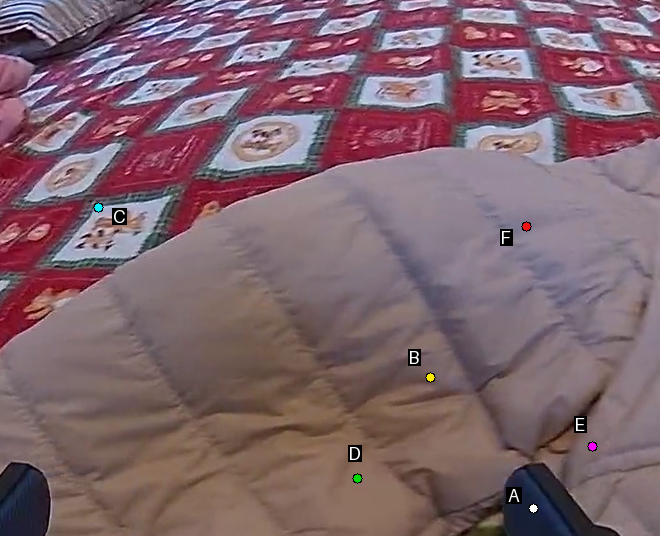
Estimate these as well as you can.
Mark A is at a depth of 94 mm.
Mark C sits 412 mm from the camera.
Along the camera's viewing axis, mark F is 224 mm out.
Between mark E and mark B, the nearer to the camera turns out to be mark E.
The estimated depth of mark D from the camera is 182 mm.
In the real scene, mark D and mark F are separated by 125 mm, point to point.
